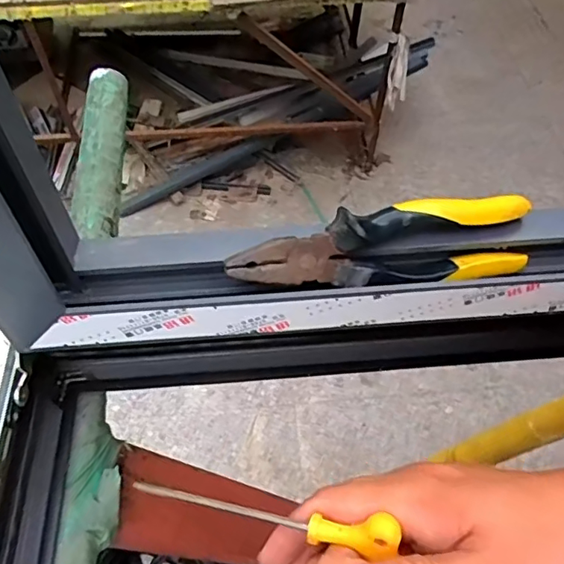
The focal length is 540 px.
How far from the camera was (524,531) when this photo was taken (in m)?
0.247

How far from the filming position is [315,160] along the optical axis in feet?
7.554

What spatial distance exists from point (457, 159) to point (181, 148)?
1.137 metres

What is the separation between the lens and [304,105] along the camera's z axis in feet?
7.428

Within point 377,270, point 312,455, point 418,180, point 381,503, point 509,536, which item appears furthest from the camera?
point 418,180

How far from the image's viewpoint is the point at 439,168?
2.186 m

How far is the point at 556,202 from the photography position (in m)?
2.167

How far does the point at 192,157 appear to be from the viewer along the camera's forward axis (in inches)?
88.10

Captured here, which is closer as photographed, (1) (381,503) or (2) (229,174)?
(1) (381,503)

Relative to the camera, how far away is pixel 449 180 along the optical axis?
2.202m

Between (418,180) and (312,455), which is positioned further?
(418,180)

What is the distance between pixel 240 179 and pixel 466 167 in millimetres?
937

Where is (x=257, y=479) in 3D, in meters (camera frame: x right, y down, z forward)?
(-0.067, 0.545, 1.500)

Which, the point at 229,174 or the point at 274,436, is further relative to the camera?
the point at 229,174

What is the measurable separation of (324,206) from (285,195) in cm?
16.5

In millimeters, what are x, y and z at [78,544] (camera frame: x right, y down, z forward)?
(-152, 196, 405)

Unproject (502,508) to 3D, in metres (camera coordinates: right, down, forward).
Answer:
(0.103, 0.106, 0.254)

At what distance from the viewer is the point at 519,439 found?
90.2 cm

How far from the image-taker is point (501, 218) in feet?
1.153

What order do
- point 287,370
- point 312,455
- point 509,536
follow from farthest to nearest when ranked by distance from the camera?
1. point 312,455
2. point 287,370
3. point 509,536

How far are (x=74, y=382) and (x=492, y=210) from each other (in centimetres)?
35.9

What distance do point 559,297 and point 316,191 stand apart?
6.120 feet

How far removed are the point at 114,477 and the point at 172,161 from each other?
6.342ft
